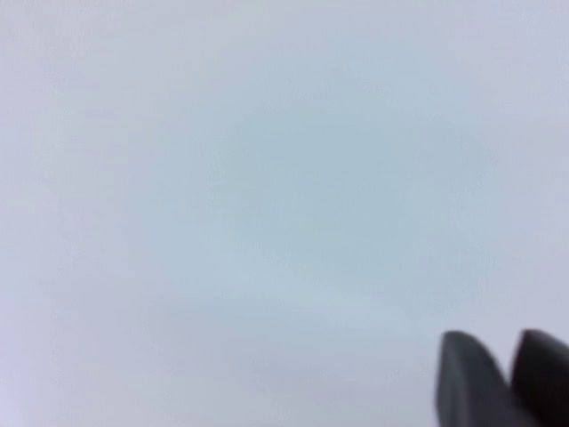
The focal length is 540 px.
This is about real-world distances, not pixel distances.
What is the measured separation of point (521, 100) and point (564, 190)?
0.154 ft

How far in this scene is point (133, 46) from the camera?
0.891 feet

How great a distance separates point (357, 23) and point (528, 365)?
18.7 cm

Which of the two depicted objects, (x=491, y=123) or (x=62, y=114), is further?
(x=62, y=114)

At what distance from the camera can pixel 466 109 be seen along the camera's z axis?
0.254 meters

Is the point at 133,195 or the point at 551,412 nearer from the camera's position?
the point at 551,412

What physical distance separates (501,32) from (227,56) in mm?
127

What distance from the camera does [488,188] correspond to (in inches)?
10.27

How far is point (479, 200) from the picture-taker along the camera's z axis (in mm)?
263

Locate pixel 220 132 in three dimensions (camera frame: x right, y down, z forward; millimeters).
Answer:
(-32, -48, 275)

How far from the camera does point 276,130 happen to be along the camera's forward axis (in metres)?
0.271

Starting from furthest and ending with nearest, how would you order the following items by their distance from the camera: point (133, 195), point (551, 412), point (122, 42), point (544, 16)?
point (133, 195) → point (122, 42) → point (544, 16) → point (551, 412)

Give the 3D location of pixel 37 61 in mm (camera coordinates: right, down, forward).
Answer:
(-129, -87, 287)

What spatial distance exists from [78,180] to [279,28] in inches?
5.67

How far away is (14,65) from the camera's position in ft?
0.960

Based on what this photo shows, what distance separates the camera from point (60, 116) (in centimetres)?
29.7

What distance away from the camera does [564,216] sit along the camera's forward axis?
257 mm

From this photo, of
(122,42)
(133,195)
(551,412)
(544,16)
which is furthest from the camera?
(133,195)

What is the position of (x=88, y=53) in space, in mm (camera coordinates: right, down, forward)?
(-99, -88, 277)

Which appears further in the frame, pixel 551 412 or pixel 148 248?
pixel 148 248

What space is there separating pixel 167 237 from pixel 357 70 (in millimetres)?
139

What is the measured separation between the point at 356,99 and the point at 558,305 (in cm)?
14.4

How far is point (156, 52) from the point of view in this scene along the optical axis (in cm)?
27.1
